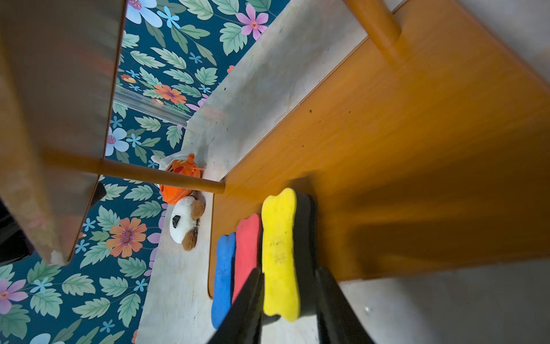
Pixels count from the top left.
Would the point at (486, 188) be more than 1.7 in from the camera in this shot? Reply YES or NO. YES
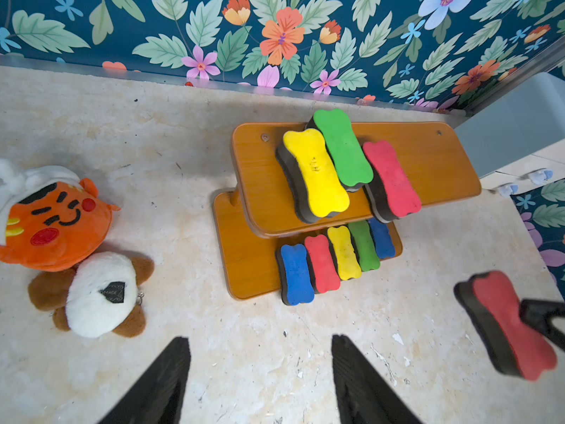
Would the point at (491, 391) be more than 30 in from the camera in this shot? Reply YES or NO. NO
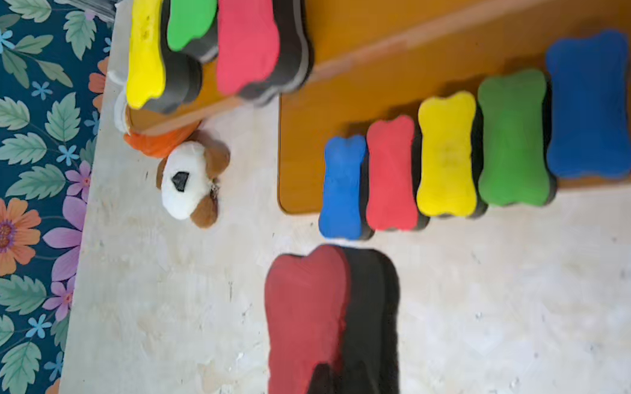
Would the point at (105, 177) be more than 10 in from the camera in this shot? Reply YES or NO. YES
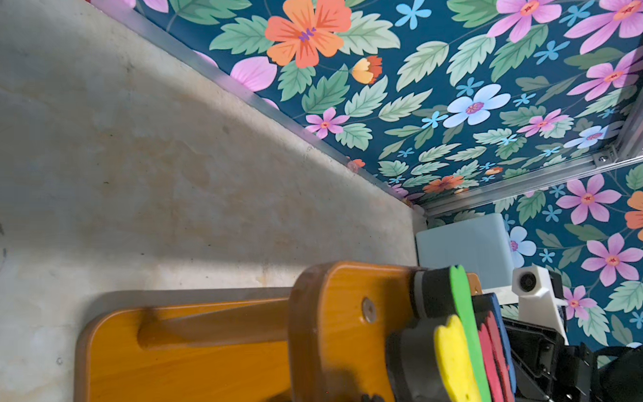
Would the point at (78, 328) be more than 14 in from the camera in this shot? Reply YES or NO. NO
